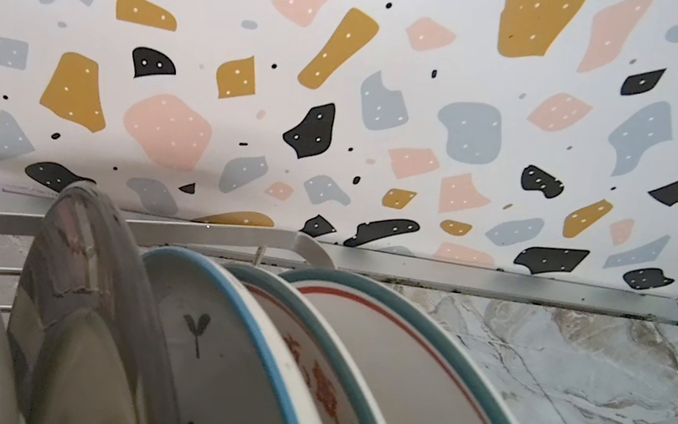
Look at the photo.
- How much more depth does pixel (440, 312) have than pixel (190, 239)?
- 5.9cm
- How far away from the viewer does pixel (377, 267) sit?
- 43.9cm
- Looking at this photo, what's the depth of pixel (501, 122)?
- 38.0cm
- Which is closer to where the photo was taken from, pixel (497, 74) or pixel (577, 142)?
- pixel (497, 74)
